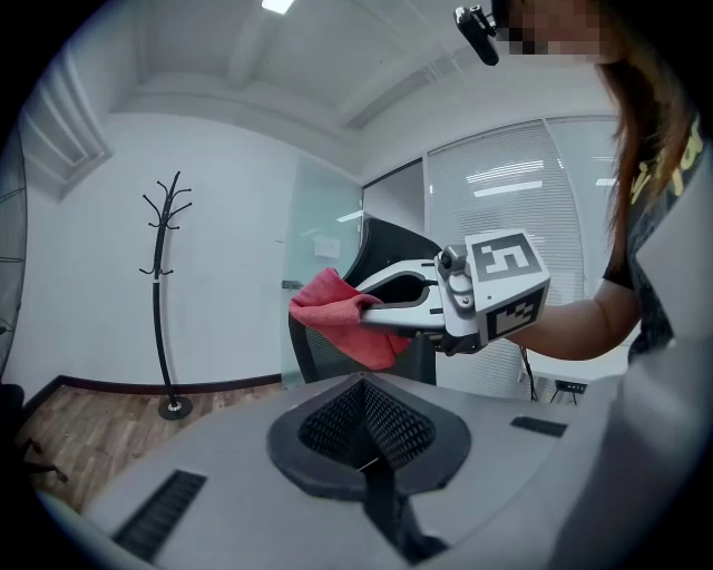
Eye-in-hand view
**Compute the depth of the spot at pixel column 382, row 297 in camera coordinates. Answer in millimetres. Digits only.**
205

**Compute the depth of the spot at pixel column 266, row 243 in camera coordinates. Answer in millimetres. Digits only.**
1405

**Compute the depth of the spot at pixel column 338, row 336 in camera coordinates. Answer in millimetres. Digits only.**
188

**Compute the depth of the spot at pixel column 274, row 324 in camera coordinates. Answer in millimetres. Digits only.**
1503

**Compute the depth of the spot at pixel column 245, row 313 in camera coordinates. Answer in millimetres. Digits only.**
1325

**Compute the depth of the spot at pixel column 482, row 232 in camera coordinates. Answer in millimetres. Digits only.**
1040

